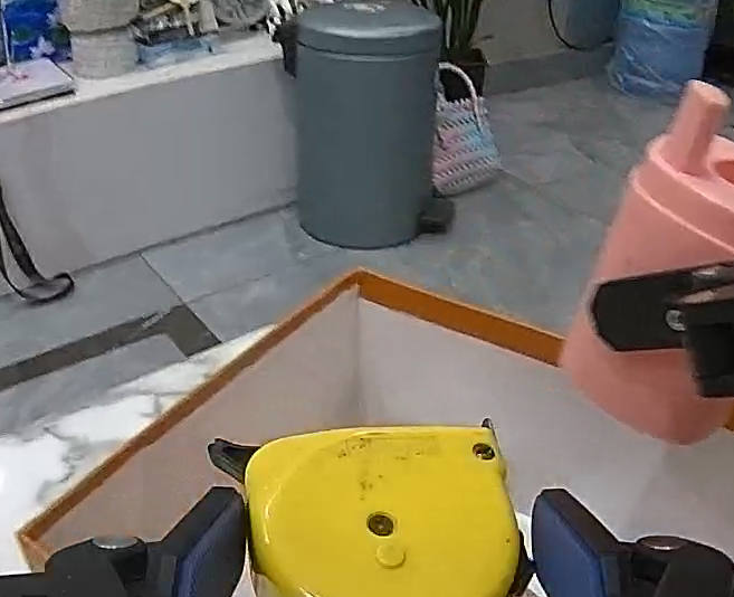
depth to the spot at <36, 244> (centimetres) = 130.3
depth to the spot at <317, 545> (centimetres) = 13.3
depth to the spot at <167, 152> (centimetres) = 138.2
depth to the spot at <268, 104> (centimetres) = 145.8
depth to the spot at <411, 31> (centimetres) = 126.9
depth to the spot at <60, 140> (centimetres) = 125.1
